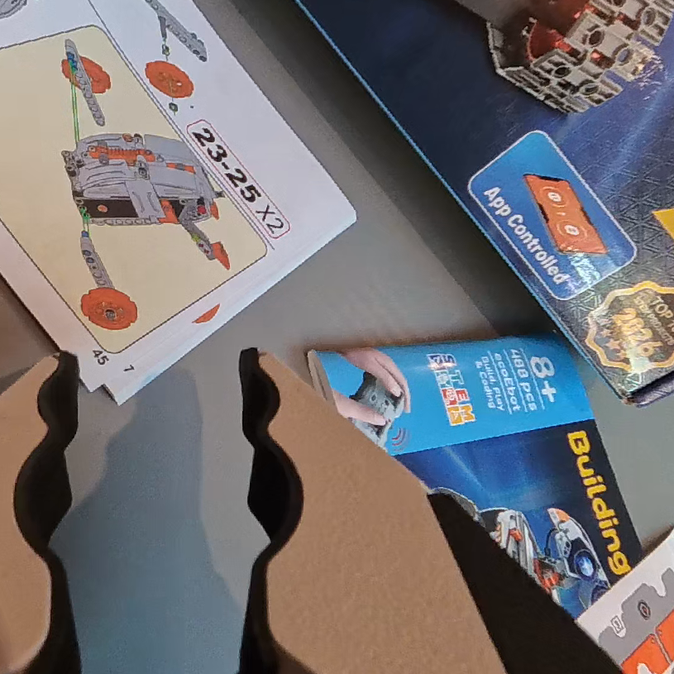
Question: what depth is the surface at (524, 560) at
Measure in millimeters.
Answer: 228

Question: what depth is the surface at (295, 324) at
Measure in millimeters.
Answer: 213

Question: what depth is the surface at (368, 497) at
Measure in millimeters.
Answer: 95

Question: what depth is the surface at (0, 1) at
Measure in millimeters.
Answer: 184

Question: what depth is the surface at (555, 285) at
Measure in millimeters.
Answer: 255

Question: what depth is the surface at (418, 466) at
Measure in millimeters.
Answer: 214

